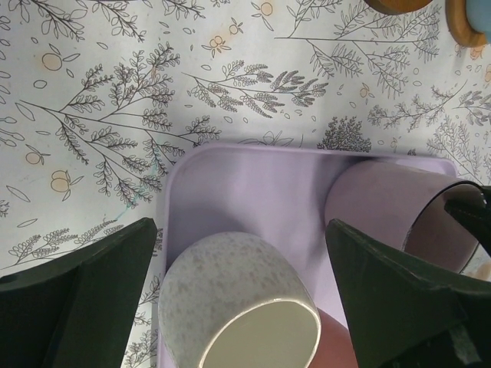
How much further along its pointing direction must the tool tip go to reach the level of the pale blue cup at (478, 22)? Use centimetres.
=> 19.5 centimeters
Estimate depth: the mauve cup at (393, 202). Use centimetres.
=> 20.0 centimeters
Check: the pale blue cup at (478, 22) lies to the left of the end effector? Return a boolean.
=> false
